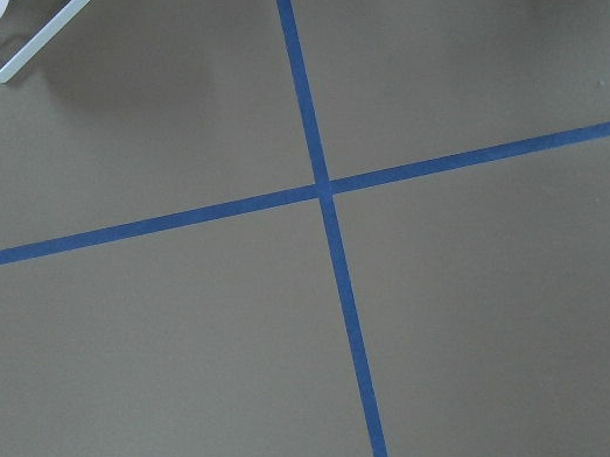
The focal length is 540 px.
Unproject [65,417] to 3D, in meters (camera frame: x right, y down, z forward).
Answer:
(-0.170, 0.135, 0.389)

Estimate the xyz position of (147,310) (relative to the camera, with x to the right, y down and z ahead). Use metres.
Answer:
(-0.111, 0.058, 0.386)

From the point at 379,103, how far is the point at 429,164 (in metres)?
0.06

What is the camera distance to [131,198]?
38.3cm

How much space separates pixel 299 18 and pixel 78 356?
285 mm

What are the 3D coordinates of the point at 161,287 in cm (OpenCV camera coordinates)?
(-10.1, 4.2, 38.6)

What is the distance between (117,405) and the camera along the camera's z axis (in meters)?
0.39

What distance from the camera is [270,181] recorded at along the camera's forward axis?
0.38m

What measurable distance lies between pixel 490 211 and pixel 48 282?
31.6cm

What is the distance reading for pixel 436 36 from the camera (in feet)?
1.24

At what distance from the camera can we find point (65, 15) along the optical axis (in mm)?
373

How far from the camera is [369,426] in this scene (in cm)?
38.8

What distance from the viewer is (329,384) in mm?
387

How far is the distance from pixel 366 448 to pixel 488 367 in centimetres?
10.3

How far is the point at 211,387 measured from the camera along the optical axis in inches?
15.27

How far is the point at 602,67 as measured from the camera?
1.239 ft

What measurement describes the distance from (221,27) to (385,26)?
0.12m

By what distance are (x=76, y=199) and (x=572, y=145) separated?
35.2cm
